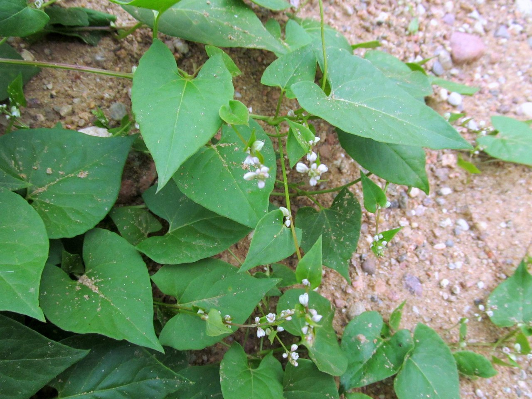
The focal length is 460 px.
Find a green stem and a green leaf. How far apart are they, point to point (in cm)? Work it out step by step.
Green stem: at (288, 196), depth ≈ 14.0 cm
Green leaf: at (374, 106), depth ≈ 14.5 cm
Gap in the image plane ≈ 3.9 cm
Depth gap = 14.5 − 14.0 = 0.5 cm
Distance = √(gap in the image plane² + depth gap²) = √(3.9² + 0.5²) = 3.9 cm
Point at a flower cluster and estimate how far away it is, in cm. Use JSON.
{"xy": [309, 319], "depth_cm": 12.1}
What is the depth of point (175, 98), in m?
0.131
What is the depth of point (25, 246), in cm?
12.6
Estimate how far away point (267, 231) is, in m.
0.130
